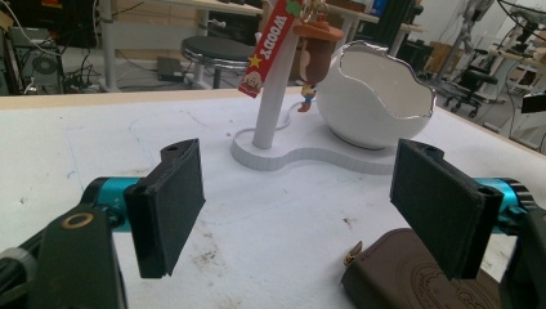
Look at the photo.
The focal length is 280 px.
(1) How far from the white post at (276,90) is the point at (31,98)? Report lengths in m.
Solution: 0.258
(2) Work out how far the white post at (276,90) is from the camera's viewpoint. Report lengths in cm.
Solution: 25.3
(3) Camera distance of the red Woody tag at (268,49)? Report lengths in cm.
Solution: 20.9
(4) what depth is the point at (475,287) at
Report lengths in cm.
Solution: 17.1
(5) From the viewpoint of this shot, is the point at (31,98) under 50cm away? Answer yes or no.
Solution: Yes
